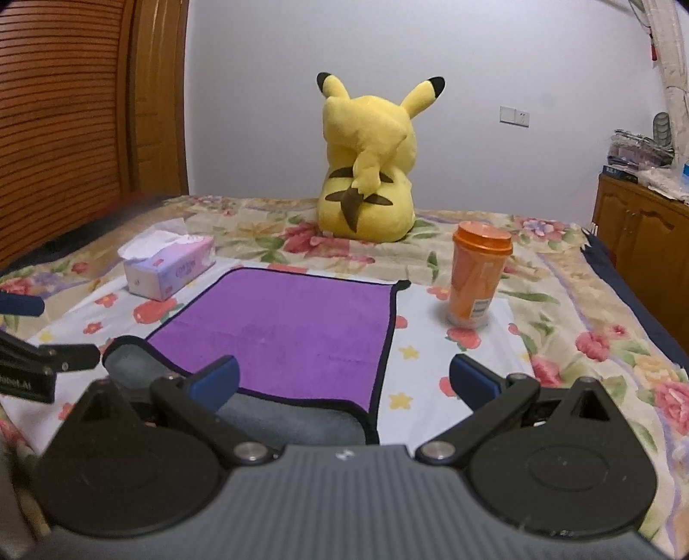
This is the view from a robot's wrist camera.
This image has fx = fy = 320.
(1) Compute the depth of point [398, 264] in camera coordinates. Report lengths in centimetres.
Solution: It's about 63.5 cm away.
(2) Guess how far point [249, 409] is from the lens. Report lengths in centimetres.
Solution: It's 26.0 cm away.
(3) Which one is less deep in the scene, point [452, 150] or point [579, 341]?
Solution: The closer one is point [579, 341].
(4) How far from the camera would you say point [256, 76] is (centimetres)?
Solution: Roughly 150.8 cm from the viewpoint.
